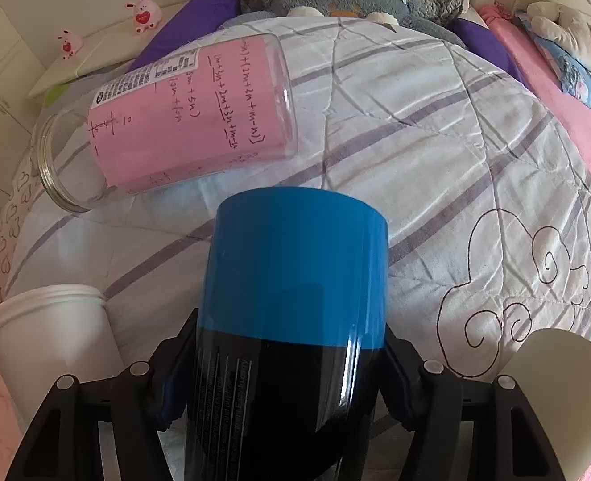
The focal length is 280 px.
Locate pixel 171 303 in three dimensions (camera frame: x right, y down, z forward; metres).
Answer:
(-0.062, 0.031, 0.125)

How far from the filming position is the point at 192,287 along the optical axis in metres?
0.127

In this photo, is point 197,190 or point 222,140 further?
point 197,190

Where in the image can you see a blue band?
[290, 336]

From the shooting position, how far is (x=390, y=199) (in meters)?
0.138

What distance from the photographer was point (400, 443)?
0.099 metres

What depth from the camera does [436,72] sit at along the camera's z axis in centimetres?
17.3

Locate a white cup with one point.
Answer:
(49, 341)

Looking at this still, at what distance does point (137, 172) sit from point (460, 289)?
0.551 feet

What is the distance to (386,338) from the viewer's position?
90 mm

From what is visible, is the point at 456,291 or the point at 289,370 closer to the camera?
the point at 289,370

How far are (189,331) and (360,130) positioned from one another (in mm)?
141

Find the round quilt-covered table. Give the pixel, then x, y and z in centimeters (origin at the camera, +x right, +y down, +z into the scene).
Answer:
[468,162], at (10.9, -4.9, 14.4)

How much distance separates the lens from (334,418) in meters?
0.062

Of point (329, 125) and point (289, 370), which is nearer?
point (289, 370)

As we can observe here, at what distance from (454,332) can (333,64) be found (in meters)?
0.195

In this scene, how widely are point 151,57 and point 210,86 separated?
0.540 meters

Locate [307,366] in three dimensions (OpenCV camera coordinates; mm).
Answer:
(3, 31, 63)

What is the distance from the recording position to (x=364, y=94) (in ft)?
0.540

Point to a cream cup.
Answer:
[566,399]

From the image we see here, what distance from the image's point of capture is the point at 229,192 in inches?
5.66
